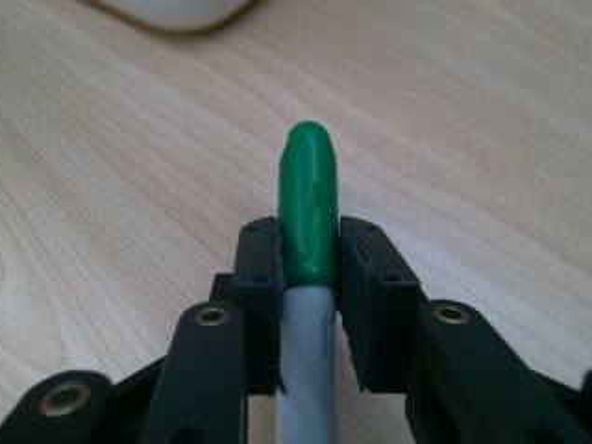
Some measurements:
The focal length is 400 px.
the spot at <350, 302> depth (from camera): 85 mm
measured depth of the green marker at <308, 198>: 97 mm
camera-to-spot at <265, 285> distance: 71 mm
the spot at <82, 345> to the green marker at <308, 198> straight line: 83 mm
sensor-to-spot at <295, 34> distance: 185 mm
